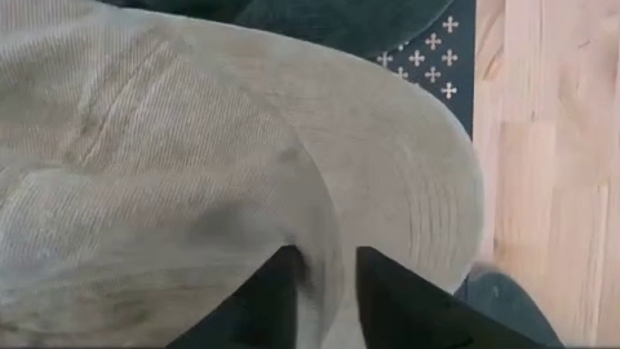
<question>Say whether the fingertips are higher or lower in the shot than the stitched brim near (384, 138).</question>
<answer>The fingertips are lower in the shot.</answer>
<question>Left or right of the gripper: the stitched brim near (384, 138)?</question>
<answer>Right.</answer>
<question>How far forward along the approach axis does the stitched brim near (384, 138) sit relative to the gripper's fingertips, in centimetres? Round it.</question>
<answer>Estimated 2 centimetres.</answer>
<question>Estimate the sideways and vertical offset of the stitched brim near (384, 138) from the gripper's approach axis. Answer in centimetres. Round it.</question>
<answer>Go 2 centimetres right and 3 centimetres up.</answer>
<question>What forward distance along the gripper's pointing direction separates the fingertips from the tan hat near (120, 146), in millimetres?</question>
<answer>16 millimetres or so.</answer>
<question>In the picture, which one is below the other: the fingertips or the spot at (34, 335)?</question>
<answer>The spot at (34, 335) appears below the fingertips in the picture.</answer>
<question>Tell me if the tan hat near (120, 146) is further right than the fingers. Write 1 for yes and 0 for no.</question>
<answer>0</answer>
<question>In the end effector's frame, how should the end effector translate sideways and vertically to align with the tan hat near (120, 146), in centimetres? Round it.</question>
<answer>Move 6 centimetres left and 3 centimetres up.</answer>
